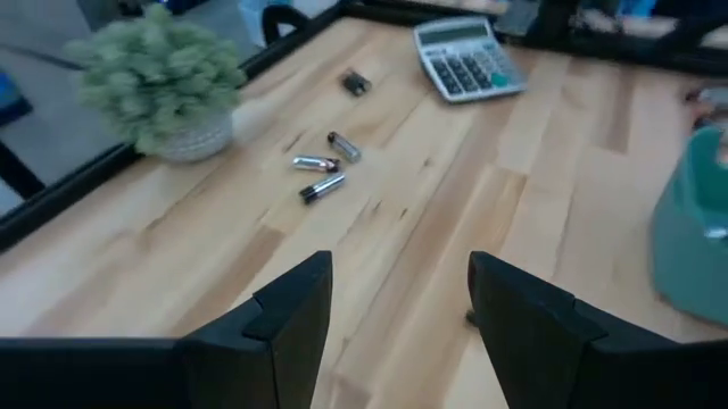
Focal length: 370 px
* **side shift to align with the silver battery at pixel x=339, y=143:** left 4.3 cm
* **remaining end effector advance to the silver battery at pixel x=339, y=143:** 32.0 cm
